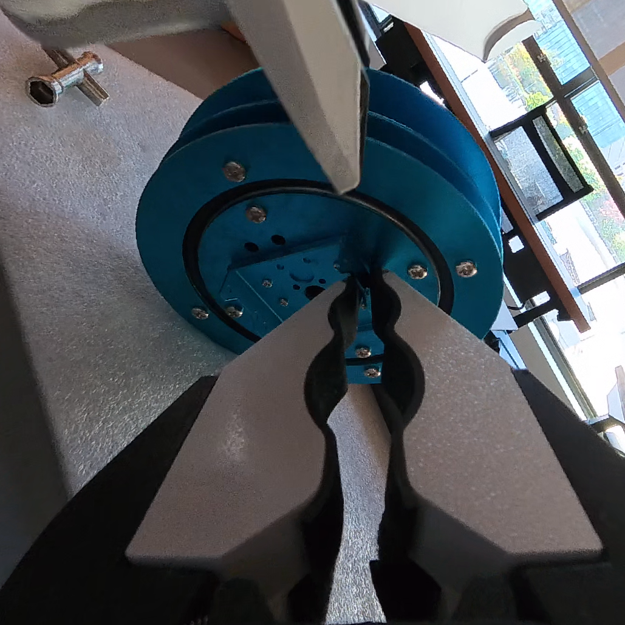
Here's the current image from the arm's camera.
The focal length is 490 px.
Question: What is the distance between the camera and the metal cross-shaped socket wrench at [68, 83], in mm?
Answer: Approximately 204 mm

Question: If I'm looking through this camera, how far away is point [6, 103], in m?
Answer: Approximately 0.185 m

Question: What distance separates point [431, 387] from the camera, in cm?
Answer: Approximately 8.9 cm

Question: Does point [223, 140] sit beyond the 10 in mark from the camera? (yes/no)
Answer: No

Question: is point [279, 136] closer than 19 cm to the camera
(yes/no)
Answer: Yes

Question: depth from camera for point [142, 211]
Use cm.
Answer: Approximately 15.2 cm

